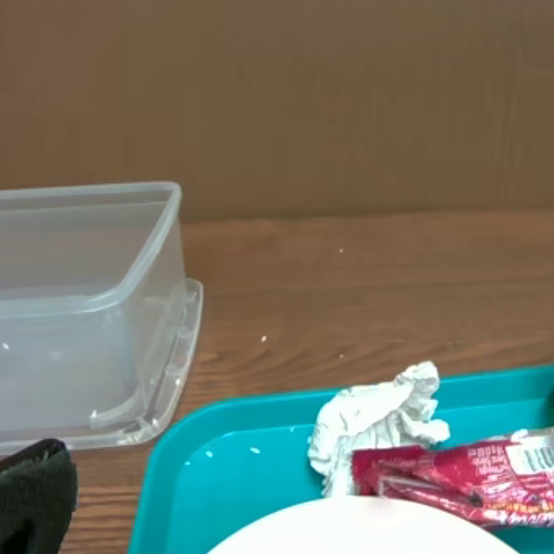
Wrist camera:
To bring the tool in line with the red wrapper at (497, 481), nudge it right.
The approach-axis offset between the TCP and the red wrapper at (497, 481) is 0.128 meters.
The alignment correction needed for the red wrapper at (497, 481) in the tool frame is 0.089 meters to the right and 0.140 meters down.
